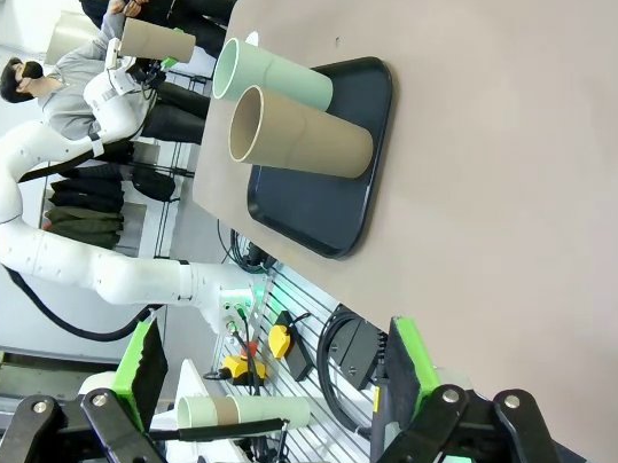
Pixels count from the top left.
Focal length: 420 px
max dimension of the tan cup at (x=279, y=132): 169 mm
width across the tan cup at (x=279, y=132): 72 mm
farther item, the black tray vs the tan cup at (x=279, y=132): the black tray
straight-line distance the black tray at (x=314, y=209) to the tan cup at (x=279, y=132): 192 mm
